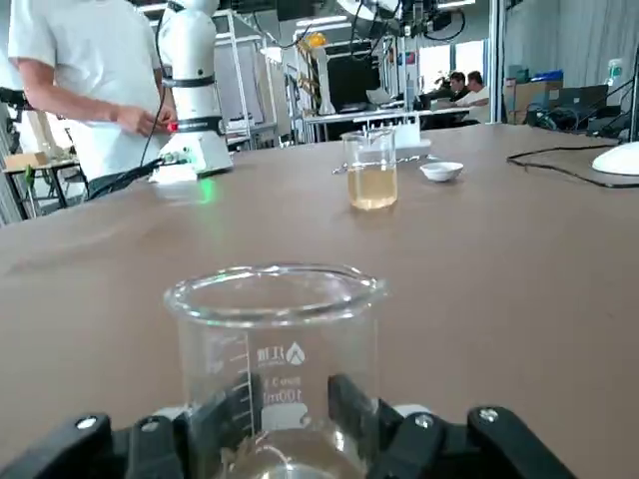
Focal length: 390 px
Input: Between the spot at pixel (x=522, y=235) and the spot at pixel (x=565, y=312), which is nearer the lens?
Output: The spot at pixel (x=565, y=312), it seems.
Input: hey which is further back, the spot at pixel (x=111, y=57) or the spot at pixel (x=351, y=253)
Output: My answer is the spot at pixel (x=111, y=57).
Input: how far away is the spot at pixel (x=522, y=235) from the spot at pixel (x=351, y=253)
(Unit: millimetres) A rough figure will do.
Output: Estimated: 168 mm.
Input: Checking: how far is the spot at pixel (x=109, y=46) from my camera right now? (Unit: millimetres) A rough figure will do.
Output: 1267 mm.
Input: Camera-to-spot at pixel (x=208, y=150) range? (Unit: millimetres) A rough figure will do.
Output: I'd estimate 1025 mm.
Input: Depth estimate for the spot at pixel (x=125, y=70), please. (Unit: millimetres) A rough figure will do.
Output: Depth: 1304 mm.
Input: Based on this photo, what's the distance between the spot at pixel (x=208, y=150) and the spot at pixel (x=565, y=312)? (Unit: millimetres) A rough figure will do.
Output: Looks like 949 mm.
